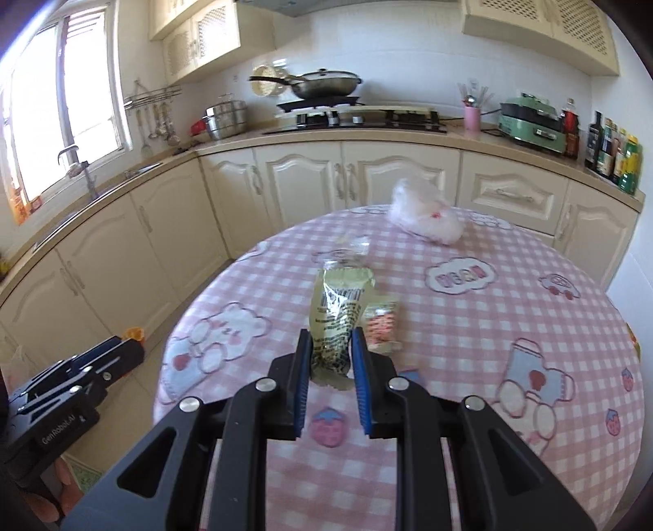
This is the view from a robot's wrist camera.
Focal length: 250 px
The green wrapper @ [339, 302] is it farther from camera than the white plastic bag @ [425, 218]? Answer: no
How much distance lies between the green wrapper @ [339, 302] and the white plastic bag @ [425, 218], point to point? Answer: approximately 220mm
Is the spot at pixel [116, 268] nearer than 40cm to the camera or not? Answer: no
